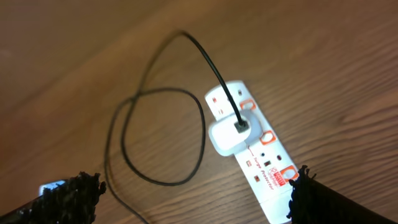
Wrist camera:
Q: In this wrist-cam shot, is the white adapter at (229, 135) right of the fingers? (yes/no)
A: yes
